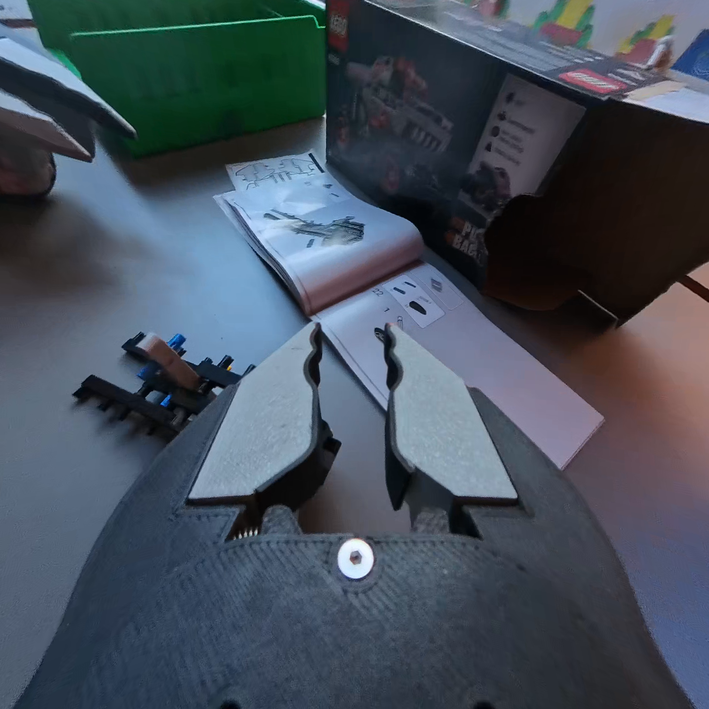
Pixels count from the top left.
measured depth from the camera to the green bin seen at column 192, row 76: 0.313 m
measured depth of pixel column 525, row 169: 0.196 m
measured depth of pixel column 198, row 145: 0.368 m
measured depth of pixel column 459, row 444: 0.075 m
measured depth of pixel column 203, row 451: 0.072 m
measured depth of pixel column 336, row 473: 0.180 m
